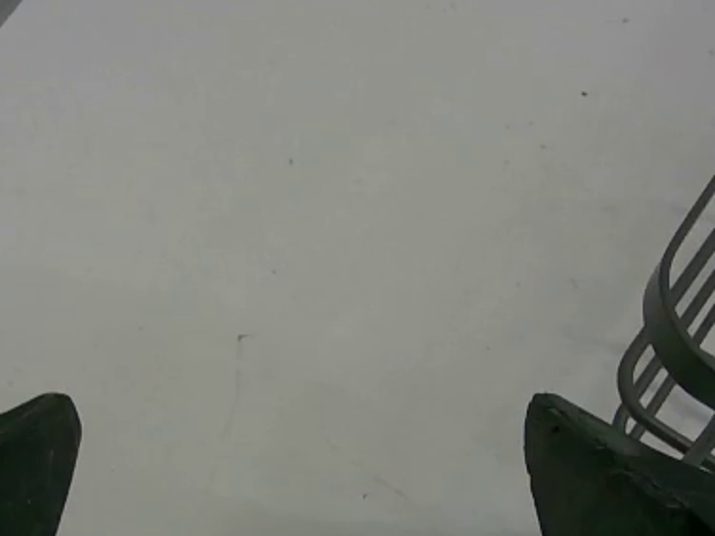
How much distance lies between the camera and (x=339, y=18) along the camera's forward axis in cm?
39.2

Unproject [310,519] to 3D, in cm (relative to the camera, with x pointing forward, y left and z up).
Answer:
(22.4, 1.4, -7.8)

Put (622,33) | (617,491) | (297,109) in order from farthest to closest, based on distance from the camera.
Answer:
(622,33) → (297,109) → (617,491)

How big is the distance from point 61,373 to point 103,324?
2.4 cm

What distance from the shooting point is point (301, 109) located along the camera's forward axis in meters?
0.346

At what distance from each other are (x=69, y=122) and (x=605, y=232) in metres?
0.238

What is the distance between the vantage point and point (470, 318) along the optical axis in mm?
274

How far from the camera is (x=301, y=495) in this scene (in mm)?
230

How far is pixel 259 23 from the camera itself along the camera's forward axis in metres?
0.388

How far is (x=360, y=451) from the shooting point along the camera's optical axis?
23.9cm

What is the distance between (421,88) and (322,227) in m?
0.098

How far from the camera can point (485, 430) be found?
246mm

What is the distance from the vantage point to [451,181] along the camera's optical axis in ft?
1.046

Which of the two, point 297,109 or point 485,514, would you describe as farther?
point 297,109

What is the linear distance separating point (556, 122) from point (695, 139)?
60 millimetres

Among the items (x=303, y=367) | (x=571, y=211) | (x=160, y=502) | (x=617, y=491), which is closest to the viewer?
(x=617, y=491)

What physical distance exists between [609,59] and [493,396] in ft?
0.666

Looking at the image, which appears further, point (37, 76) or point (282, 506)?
point (37, 76)

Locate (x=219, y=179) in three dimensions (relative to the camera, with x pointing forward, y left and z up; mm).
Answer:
(317, 59, 37)

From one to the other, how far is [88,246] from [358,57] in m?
0.162

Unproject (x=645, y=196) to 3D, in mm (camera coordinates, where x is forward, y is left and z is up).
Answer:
(315, -119, 29)

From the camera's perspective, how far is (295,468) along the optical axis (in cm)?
23.5

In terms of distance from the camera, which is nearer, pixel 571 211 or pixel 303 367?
pixel 303 367
